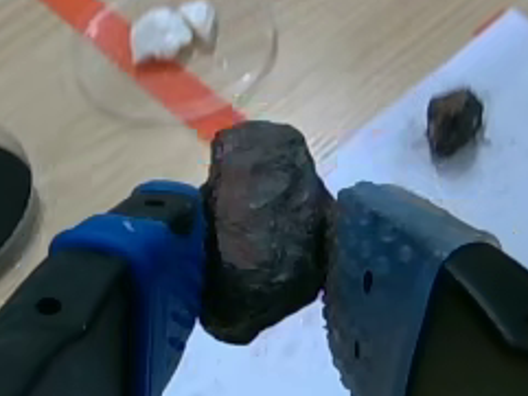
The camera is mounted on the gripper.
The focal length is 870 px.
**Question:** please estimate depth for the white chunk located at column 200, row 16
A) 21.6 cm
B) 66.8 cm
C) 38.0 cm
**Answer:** C

